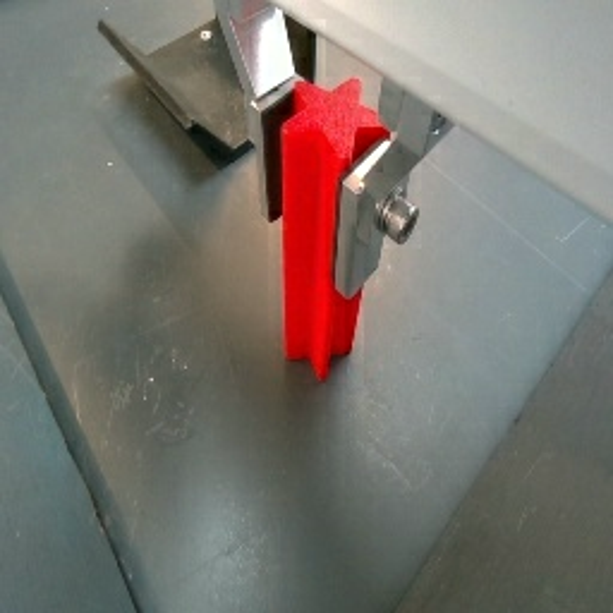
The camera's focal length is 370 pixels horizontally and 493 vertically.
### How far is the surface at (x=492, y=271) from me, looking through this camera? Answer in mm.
220

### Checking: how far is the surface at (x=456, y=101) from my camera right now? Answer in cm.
7.0

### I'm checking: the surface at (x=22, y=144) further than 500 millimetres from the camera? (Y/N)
N

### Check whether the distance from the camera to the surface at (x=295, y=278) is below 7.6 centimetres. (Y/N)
N

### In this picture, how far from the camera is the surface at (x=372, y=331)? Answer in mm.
203

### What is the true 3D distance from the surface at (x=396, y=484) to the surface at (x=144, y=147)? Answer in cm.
23.3

